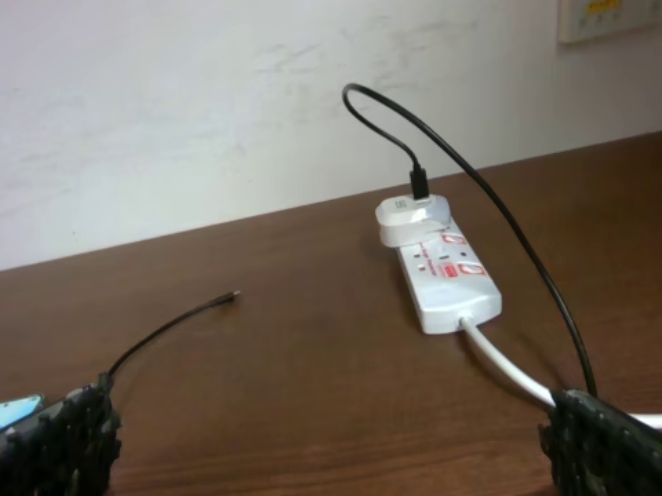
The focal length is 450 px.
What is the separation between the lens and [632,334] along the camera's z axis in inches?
12.23

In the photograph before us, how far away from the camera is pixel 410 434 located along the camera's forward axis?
0.914ft

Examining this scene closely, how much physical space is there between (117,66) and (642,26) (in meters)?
0.628

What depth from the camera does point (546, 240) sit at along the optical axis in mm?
433

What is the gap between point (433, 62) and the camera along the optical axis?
21.50 inches

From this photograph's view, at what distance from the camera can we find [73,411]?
8.0 centimetres

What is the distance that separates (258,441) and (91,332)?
0.258 m

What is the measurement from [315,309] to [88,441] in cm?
33.2

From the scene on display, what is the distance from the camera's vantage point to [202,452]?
299 mm

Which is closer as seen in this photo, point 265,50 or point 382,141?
point 265,50

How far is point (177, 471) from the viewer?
0.290 meters

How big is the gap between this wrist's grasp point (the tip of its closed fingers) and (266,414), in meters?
0.242

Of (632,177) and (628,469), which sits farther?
(632,177)

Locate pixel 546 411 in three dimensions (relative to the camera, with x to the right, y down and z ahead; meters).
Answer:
(0.132, 0.100, 0.272)

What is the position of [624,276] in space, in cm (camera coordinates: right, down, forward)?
(24.1, 2.3, 36.4)

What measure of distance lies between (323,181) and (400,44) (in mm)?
195

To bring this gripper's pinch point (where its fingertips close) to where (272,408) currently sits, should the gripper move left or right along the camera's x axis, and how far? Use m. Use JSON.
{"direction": "left", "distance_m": 0.042}

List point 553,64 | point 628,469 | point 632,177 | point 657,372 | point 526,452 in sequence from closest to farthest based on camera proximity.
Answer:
point 628,469
point 526,452
point 657,372
point 632,177
point 553,64

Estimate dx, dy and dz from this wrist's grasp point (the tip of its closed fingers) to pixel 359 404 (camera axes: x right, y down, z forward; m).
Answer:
(0.019, 0.073, 0.213)

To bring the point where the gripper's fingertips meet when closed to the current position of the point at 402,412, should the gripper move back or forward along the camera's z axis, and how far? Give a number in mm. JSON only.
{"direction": "forward", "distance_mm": 199}

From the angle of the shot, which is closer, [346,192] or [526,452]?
[526,452]

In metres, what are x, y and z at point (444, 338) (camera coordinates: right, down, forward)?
(0.088, 0.070, 0.345)

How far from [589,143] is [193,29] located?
1.743 ft

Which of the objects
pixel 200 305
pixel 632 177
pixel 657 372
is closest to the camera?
pixel 657 372

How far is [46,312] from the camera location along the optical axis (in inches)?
20.41

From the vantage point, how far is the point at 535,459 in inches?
9.77

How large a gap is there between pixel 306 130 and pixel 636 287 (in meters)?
0.400
